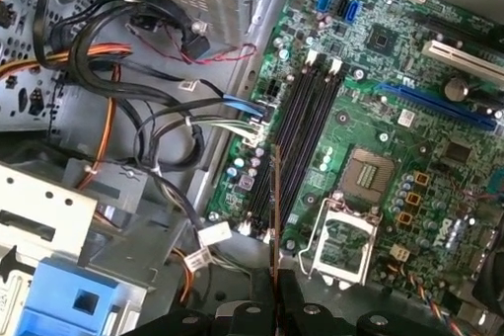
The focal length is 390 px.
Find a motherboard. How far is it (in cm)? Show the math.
Position in the image: (401, 98)
Edges: (339, 283), (450, 4)
Size in pixels = sqrt((450 - 339)^2 + (283 - 4)^2) = 300 px
Real size ≈ 25.1 cm
Distance = focal length * real size / size in pixels = 390 * 25.1 / 300 = 32.6 cm
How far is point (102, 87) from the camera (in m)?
0.254
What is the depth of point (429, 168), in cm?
33.9
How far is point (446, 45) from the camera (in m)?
0.312
